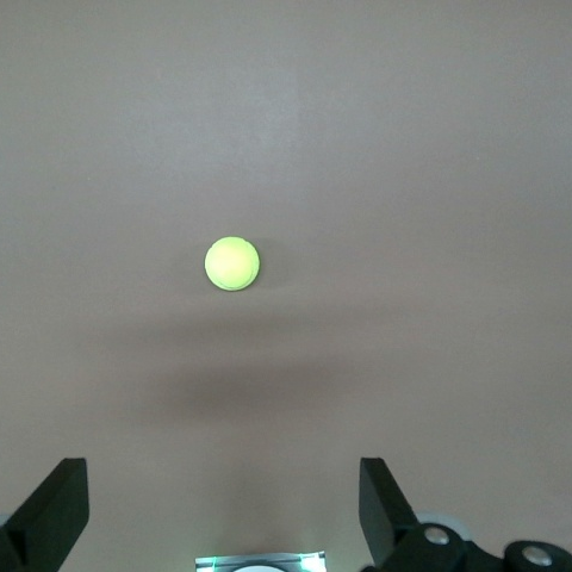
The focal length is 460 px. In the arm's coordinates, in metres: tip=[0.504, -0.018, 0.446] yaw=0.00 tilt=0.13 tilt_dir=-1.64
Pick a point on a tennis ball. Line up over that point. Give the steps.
Tennis ball: at (234, 263)
Where the gripper would land: (247, 271)
Gap right in the picture ≈ -0.016 m
Gap up in the picture ≈ 0.010 m
Picture right, in the arm's axes = (cos(yaw), sin(yaw)) = (cos(0.00), sin(0.00)) = (1.000, 0.000)
Picture up, in the arm's axes = (-sin(yaw), cos(yaw)) = (0.000, 1.000)
Move = gap right × picture right + gap up × picture up = -0.016 × (1.000, 0.000) + 0.010 × (0.000, 1.000) = (-0.016, 0.010) m
New position = tip + move = (0.504, -0.018) + (-0.016, 0.010) = (0.488, -0.008) m
Length of the move = √((-0.016)² + 0.010²) = 0.019 m
Lined up before the move (within 0.02 m)? 0.019 < 0.02, so yes
